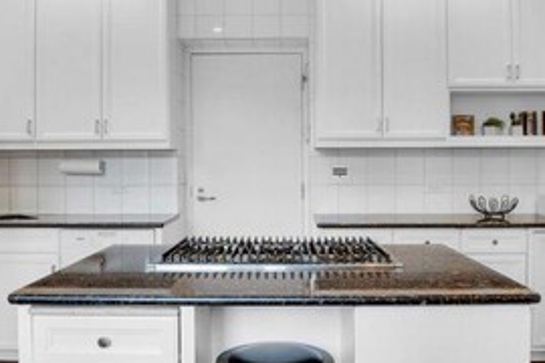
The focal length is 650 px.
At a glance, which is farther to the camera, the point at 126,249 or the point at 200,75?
the point at 200,75

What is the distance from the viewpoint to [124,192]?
15.3ft

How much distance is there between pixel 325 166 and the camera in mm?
4672

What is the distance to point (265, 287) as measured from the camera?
6.20ft

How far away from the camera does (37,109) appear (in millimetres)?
4325

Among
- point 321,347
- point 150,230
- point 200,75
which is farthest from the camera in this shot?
point 200,75

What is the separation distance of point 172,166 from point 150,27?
0.99 metres

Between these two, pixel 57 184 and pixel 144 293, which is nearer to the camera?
pixel 144 293

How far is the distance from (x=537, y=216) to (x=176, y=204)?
249 centimetres

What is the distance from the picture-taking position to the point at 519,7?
4256 millimetres

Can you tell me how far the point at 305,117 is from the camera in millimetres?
4798

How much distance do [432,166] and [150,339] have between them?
123 inches

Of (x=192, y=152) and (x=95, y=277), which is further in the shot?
(x=192, y=152)

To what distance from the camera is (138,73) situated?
14.2 feet

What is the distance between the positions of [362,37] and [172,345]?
9.57 feet

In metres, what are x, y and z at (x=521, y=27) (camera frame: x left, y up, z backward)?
(-1.64, 1.02, -4.26)

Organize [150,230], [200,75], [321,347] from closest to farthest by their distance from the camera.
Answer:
[321,347] → [150,230] → [200,75]

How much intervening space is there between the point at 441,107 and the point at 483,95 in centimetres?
46

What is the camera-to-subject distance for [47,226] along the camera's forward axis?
4090 millimetres

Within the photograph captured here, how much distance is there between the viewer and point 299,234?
189 inches

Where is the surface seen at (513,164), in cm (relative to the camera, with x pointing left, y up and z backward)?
(-170, 12, -458)

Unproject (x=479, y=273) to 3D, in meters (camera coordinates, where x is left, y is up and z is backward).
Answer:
(-0.67, -0.30, -2.13)

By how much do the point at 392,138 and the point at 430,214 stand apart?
659 millimetres
